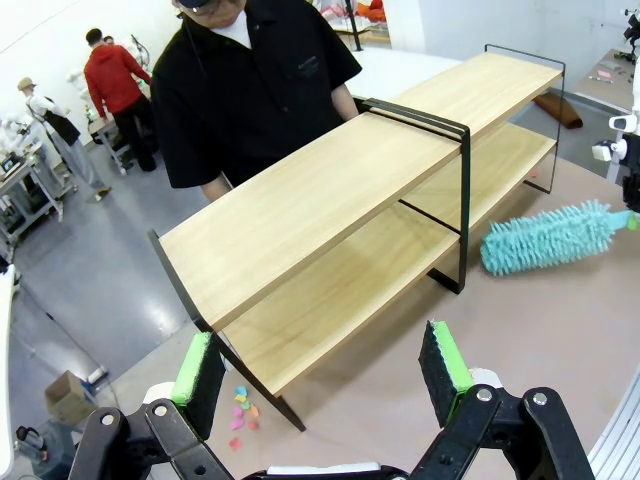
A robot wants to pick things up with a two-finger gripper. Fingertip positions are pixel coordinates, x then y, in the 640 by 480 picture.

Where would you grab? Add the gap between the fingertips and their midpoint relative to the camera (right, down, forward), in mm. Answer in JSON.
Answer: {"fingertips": [[168, 289], [188, 274]], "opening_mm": 30, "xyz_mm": [-160, 41, 390]}

